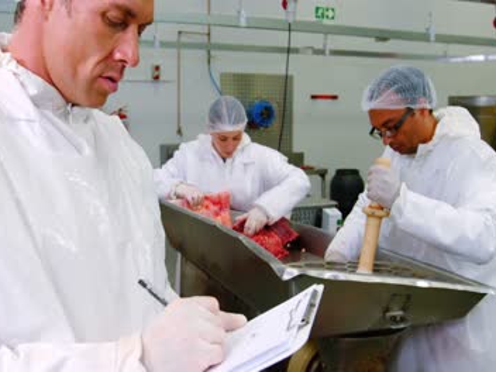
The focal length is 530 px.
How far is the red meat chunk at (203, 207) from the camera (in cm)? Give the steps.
Opposite edges: (178, 202), (230, 202)
True span ≈ 21.9 cm
Span in the image = 230 - 178 = 52 px
Distance = focal length * true span / span in the image = 530 * 21.9 / 52 = 223.2 cm
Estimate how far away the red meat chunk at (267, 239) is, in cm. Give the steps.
Opposite edges: (237, 221), (287, 255)
True span ≈ 24.5 cm
Span in the image = sqrt((287 - 237)^2 + (255 - 221)^2) = 60 px
Distance = focal length * true span / span in the image = 530 * 24.5 / 60 = 216.4 cm
